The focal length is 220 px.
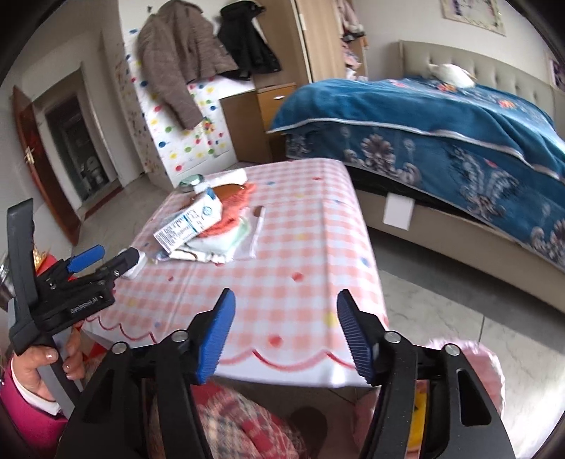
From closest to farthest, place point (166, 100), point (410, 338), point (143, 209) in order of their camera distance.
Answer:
point (410, 338)
point (166, 100)
point (143, 209)

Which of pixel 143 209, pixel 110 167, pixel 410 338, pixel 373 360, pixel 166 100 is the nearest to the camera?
pixel 373 360

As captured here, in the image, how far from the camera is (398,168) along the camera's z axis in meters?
0.487

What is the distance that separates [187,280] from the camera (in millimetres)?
278

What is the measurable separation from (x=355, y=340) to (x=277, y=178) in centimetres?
41.6

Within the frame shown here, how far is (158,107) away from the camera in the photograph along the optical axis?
1092 mm

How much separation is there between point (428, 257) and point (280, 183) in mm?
655

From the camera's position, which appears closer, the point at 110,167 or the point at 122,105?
the point at 122,105

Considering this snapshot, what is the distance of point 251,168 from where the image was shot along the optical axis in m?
0.533

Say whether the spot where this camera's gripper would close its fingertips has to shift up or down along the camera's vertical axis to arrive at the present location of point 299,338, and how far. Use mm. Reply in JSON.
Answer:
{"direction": "down", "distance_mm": 59}

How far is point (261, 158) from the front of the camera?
61.94 inches

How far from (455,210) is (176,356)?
639mm

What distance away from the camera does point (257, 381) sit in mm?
175

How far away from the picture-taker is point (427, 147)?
391 millimetres

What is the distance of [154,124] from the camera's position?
3.717ft

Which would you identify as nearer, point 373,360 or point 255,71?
point 373,360

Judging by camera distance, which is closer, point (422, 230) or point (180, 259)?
point (180, 259)

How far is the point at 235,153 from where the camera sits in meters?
1.731

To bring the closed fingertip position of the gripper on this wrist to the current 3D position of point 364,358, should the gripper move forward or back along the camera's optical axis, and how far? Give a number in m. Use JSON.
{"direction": "back", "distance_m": 0.057}

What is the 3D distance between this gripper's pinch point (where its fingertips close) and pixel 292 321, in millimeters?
95

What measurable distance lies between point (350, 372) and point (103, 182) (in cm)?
491.7

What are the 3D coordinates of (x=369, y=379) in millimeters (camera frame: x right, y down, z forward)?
(31, 52, 65)

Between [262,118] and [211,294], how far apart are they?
1376 mm

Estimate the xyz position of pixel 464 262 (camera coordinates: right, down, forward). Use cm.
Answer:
(56.6, 7.1, 51.5)

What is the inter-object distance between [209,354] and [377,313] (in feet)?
0.659

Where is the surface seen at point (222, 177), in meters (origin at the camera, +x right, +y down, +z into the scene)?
(-0.123, -0.123, 0.403)

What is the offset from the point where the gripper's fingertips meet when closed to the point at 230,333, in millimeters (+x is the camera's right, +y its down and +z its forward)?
(-60, 63, 81)
